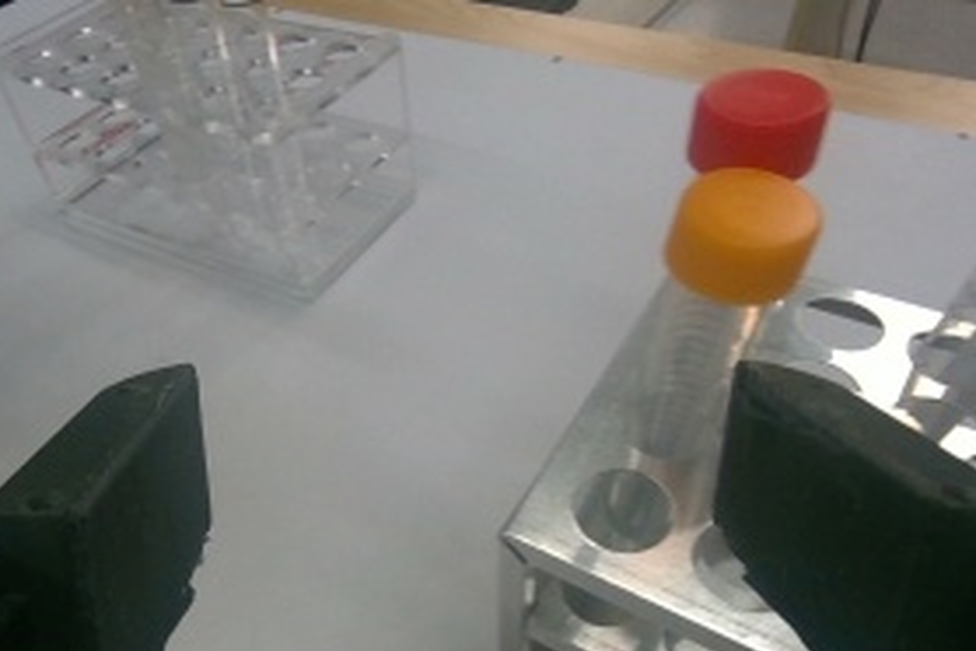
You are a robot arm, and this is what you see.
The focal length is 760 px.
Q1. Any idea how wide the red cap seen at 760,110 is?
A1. 2.0 centimeters.

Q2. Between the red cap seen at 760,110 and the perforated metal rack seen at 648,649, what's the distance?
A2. 10.3 centimeters.

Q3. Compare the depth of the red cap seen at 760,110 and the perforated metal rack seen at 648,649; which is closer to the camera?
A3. The red cap.

